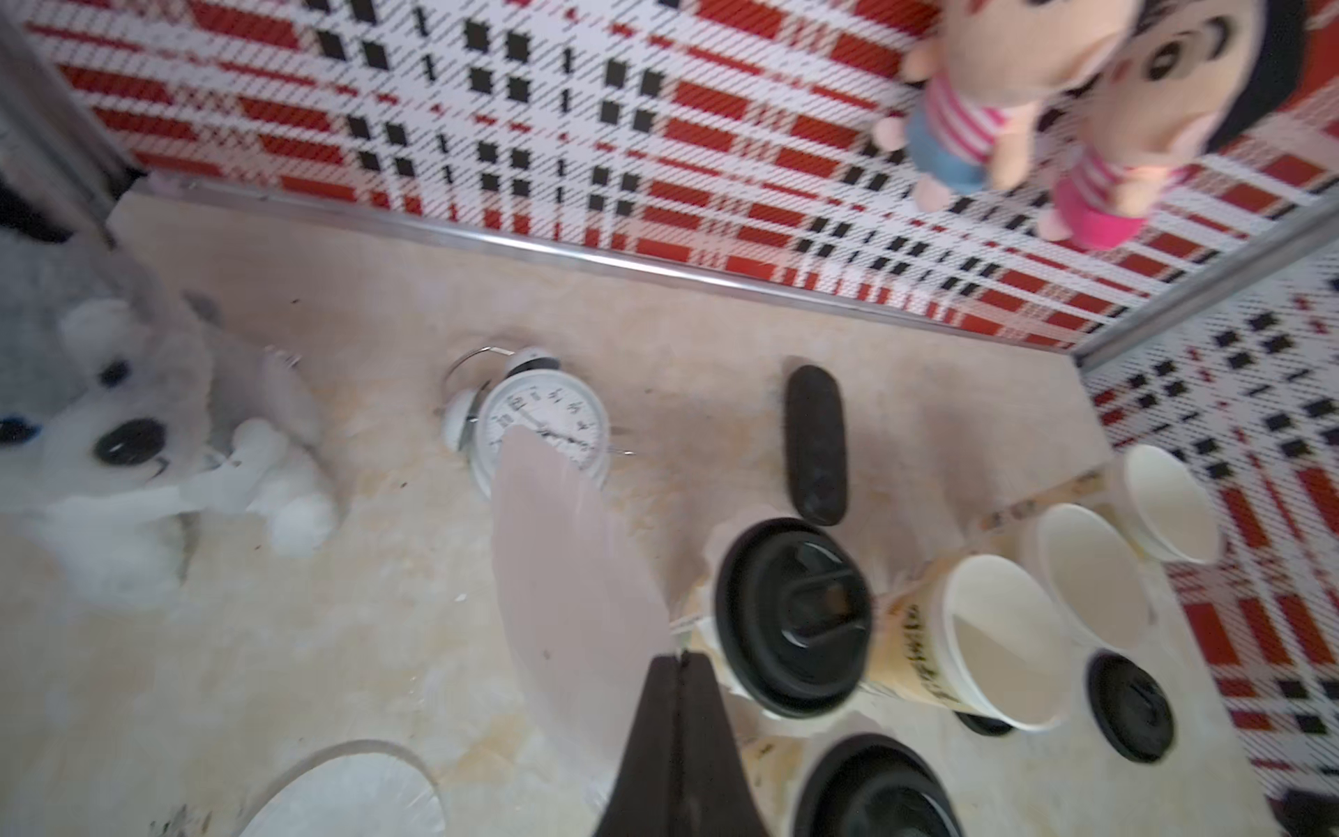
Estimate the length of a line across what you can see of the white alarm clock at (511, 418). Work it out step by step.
Real span ~ 12.5 cm
Edges: (442, 425), (605, 410)
Span in the image = sqrt((605 - 442)**2 + (425 - 410)**2) = 164 px
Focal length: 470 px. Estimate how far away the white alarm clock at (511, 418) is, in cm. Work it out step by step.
Distance = focal length * real span / span in the image = 470 * 12.5 / 164 = 35.8 cm
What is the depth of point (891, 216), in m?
0.55
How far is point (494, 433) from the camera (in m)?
0.37
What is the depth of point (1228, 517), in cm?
57.8
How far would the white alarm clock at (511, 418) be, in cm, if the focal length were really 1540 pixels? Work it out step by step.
Distance = focal length * real span / span in the image = 1540 * 12.5 / 164 = 117.4 cm
